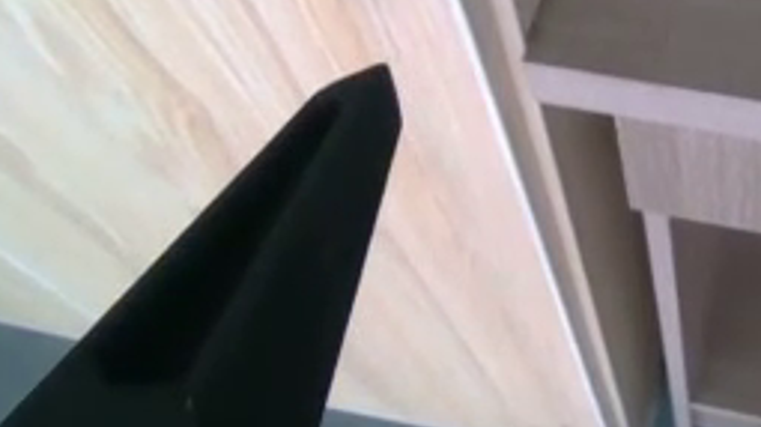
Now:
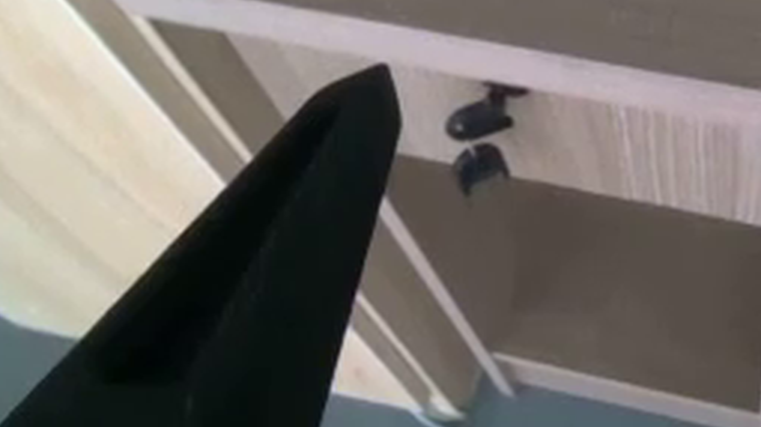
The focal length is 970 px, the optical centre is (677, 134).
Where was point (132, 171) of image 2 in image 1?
[439, 253]
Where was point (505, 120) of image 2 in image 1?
out of view
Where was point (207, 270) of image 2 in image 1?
on the gripper
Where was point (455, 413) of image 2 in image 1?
out of view
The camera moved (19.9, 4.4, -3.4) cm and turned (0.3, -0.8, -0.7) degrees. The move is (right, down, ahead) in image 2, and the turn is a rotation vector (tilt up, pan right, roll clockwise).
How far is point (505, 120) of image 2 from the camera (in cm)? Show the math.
In image 1: out of view, so can't triangulate
Depth ≈ 44.5 cm
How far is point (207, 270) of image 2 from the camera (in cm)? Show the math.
In image 1: it moves with the camera, so can't triangulate
Depth ≈ 9.1 cm
